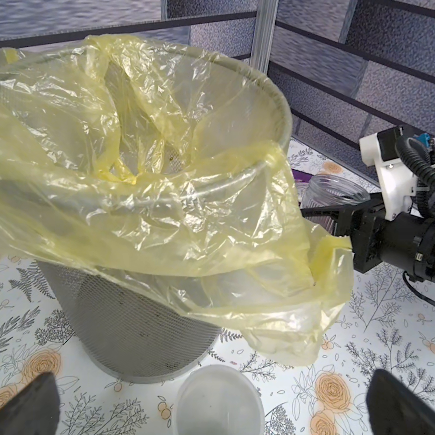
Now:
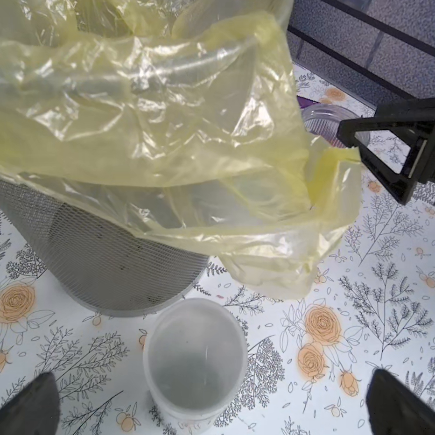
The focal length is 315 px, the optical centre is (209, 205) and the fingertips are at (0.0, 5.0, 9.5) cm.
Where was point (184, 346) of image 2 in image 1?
[208, 411]
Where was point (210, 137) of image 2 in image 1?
[237, 241]
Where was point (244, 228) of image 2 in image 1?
[262, 306]
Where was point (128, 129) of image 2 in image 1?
[182, 240]
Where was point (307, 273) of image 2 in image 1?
[314, 343]
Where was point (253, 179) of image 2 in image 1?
[267, 264]
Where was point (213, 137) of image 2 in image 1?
[239, 241]
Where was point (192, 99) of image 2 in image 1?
[222, 211]
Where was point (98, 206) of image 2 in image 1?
[148, 289]
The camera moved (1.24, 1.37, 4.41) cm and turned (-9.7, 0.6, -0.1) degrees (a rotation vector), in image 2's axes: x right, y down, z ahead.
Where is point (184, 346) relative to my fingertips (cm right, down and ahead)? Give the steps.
Match in image 1: (208, 411)
Lens distortion: small
Without the rotation = (208, 411) rotated by (9.7, -0.6, 0.1) degrees = (205, 342)
Shift in x = 205 - 184 = 21 px
Pixels from centre = 205 - 209 = -4 px
Depth = (focal length * move right - pixels from centre * move ahead) / shift = (315 * 1.24 - (-4) * 4.41) / 21 = (390.6 - (-17.64)) / 21 = 408.24 / 21 = 19.4 cm
Right of the camera ≈ -1.5 cm
Down from the camera ≈ 8.2 cm
Offset = (right, down, depth) - fingertips = (-1.5, 8.2, 19.4) - (0.0, 5.0, 9.5) = (-1.5, 3.2, 9.9) cm
Would the fingertips close on that exact spot? no
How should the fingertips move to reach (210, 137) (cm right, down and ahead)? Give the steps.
Match in image 1: (237, 241)
Lens distortion: small, but non-square pixels can throw off triangulation
Estimated depth ≈ 12.7 cm
Right of the camera ≈ 0.0 cm
Down from the camera ≈ -2.5 cm
Offset = (right, down, depth) - fingertips = (0.0, -2.5, 12.7) - (0.0, 5.0, 9.5) = (0.0, -7.5, 3.2) cm
Would the fingertips close on that exact spot? no
